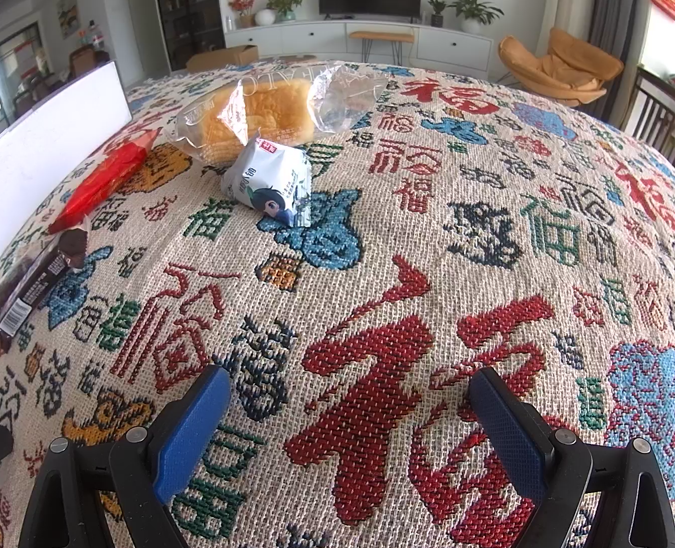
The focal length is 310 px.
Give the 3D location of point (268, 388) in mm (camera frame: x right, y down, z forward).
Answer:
(-27, 44, 113)

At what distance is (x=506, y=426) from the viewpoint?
77 millimetres

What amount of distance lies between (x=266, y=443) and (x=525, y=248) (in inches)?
6.42

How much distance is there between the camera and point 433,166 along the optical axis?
207mm

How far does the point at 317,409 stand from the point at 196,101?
174mm

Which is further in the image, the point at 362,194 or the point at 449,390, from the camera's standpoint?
the point at 362,194

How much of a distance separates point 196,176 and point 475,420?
0.234 meters

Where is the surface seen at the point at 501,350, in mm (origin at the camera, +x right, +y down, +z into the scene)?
(71, 33, 119)

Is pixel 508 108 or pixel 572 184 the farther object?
pixel 508 108

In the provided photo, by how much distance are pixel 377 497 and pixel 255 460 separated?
0.045 m

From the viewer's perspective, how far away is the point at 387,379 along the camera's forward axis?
0.114 metres

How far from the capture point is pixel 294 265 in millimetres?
151

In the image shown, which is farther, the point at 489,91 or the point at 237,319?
the point at 489,91

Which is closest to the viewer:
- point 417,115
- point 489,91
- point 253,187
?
point 253,187

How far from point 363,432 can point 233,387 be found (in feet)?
0.174

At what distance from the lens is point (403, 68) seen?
0.393 meters

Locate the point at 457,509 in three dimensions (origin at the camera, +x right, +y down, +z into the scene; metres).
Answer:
(0.042, 0.082, 0.080)

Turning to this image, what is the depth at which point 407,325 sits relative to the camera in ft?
0.423

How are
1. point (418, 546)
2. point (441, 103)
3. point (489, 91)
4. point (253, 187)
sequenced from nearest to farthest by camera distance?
point (418, 546) → point (253, 187) → point (441, 103) → point (489, 91)

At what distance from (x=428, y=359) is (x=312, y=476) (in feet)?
0.211

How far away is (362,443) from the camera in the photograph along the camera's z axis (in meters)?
0.099

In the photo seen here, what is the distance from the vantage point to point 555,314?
126 mm

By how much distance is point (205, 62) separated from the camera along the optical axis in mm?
2127
